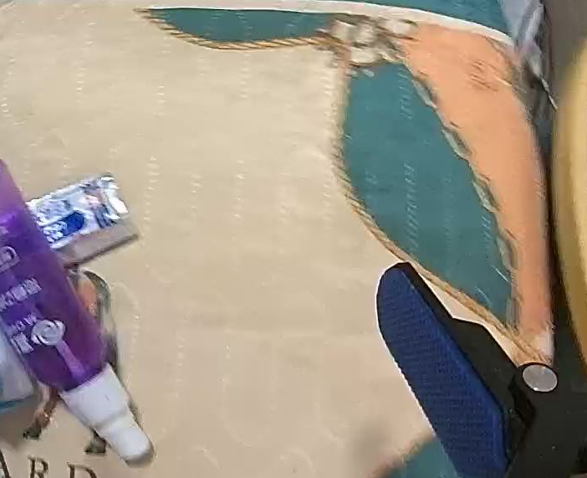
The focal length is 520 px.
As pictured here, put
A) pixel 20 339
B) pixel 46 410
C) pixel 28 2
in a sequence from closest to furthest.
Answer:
pixel 20 339 → pixel 46 410 → pixel 28 2

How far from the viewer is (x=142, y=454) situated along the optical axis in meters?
0.191

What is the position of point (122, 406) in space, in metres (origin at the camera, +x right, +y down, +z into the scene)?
(-0.061, 0.066, 0.181)

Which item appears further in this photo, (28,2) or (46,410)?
(28,2)

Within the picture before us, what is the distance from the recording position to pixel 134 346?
0.656 feet

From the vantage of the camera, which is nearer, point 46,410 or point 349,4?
point 46,410

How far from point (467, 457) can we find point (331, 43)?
0.201 metres

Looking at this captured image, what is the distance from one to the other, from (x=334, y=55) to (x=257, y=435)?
17.2 centimetres

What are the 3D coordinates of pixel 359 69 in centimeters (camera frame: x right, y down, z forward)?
(3.3, -7.9, 23.5)

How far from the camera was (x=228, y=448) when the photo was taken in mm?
196

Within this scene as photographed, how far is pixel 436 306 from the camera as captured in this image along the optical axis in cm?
10.2

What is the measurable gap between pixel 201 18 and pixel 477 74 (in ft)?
0.475

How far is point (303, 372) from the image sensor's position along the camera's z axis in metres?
0.206

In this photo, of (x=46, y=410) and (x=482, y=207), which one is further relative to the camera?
(x=482, y=207)

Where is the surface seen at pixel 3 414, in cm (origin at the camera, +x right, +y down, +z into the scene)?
(-11.4, 8.0, 18.3)

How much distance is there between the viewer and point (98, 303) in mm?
201

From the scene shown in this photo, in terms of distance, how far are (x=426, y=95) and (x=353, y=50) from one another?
0.138ft

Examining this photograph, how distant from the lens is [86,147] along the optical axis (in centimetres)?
21.1

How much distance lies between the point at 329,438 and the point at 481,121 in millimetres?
161

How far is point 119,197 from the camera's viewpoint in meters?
0.202

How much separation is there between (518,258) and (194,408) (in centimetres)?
15.6

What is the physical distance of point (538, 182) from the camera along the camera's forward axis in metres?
0.240

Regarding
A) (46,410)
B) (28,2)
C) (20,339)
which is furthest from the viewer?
(28,2)
